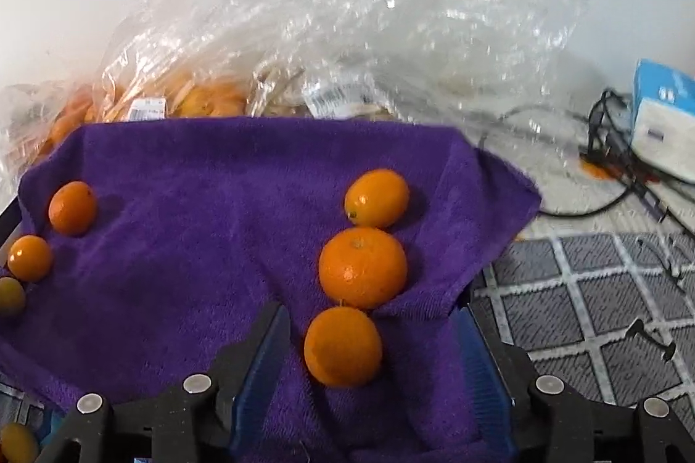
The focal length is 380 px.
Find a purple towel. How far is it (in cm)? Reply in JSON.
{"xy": [216, 215], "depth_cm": 22.0}
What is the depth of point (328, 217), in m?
0.217
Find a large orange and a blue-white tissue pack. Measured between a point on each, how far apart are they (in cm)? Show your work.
Large orange: pixel (360, 266), depth ≈ 16.0 cm
Blue-white tissue pack: pixel (679, 129), depth ≈ 22.7 cm
Offset in the image plane ≈ 26.8 cm
Depth offset = 22.7 − 16.0 = 6.7 cm
Straight-line distance = √(offset in the image plane² + depth offset²) = √(26.8² + 6.7²) = 27.6 cm
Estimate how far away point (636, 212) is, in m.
0.218
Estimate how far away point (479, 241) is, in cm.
16.3
